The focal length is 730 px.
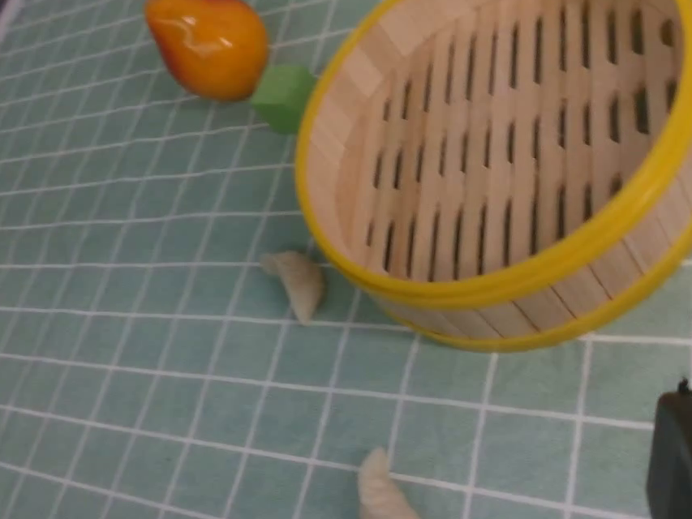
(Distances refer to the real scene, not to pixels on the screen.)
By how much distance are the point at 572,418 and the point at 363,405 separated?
11.7 centimetres

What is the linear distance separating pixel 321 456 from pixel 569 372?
14.3 cm

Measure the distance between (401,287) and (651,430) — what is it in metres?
0.127

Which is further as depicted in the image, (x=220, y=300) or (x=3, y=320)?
(x=3, y=320)

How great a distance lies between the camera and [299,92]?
1.681 feet

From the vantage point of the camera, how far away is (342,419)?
40.5 centimetres

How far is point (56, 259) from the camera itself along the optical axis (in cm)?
64.8

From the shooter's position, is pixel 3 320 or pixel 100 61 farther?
pixel 100 61

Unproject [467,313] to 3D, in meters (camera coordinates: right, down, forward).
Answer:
(0.056, 0.025, 0.337)

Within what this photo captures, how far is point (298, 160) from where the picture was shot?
42.5 centimetres

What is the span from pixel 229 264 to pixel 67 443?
0.166 meters

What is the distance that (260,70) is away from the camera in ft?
1.880

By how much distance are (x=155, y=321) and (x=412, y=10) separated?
27.6cm

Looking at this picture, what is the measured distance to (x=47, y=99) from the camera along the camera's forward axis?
80.8cm

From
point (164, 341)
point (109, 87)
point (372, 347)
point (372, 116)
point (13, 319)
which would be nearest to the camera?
point (372, 347)

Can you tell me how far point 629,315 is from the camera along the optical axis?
0.342 m

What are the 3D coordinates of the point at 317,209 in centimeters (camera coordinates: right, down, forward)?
(-1.5, -2.7, 40.8)

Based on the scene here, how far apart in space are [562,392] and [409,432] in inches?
3.26

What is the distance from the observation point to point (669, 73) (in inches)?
14.00

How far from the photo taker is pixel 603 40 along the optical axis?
394mm

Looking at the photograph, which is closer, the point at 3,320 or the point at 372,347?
the point at 372,347

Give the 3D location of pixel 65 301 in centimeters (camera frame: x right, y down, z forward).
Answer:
(-22.2, 3.3, 61.0)

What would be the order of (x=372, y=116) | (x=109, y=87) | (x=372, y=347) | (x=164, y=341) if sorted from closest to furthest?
(x=372, y=347) < (x=372, y=116) < (x=164, y=341) < (x=109, y=87)
